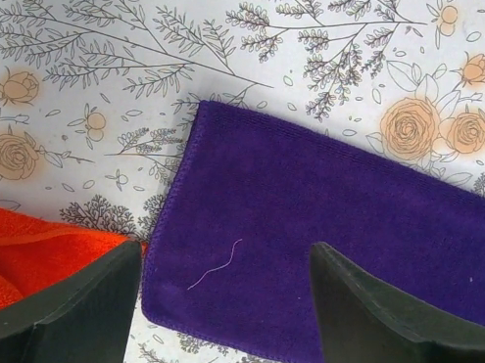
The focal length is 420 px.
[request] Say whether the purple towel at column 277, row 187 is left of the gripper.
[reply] no
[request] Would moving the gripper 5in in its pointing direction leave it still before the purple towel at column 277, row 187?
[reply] no
